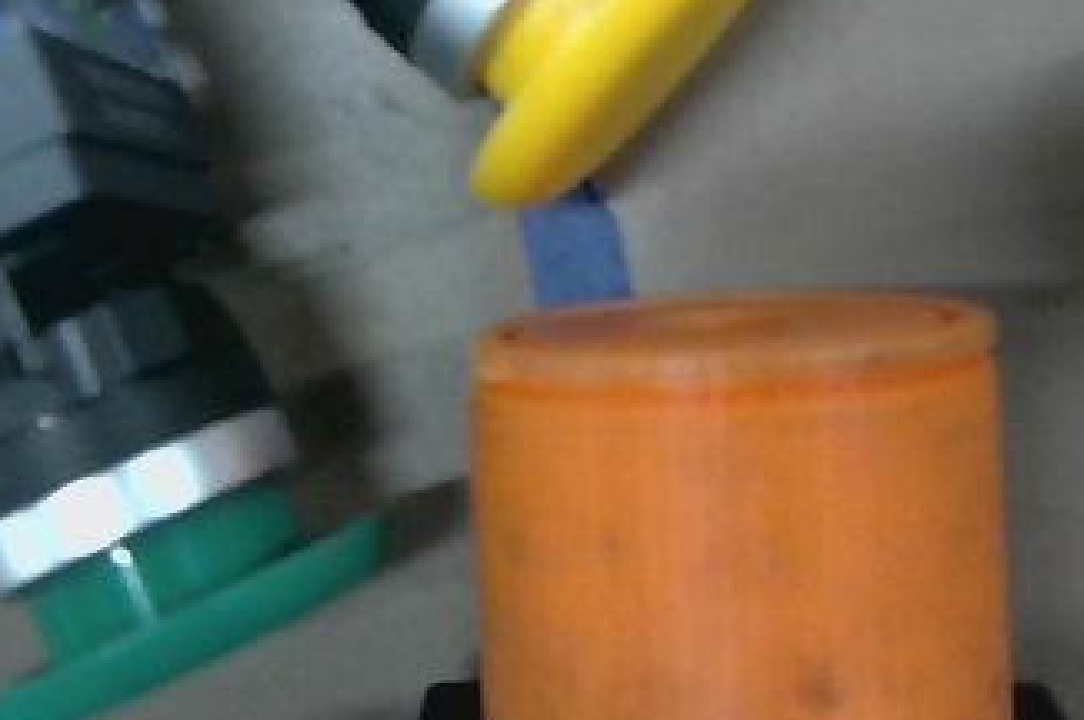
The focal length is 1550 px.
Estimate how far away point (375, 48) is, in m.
0.16
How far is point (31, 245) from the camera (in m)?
0.13
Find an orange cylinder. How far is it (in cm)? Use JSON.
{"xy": [742, 501], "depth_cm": 11.0}
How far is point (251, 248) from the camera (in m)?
0.16
